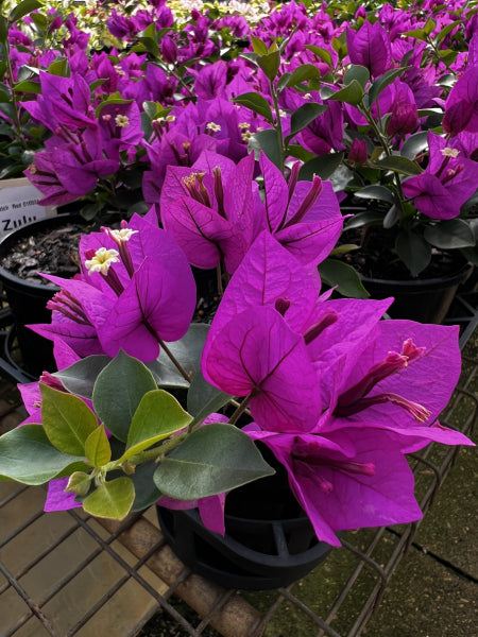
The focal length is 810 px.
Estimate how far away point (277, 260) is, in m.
0.479
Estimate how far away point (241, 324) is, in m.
0.458
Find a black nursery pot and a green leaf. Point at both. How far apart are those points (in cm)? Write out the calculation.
Black nursery pot: at (249, 538), depth ≈ 67.8 cm
Green leaf: at (210, 463), depth ≈ 45.9 cm
Offset in the image plane ≈ 10.6 cm
Depth offset = 67.8 - 45.9 = 21.9 cm
Distance = √(offset in the image plane² + depth offset²) = √(10.6² + 21.9²) = 24.3 cm
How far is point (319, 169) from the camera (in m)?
0.815
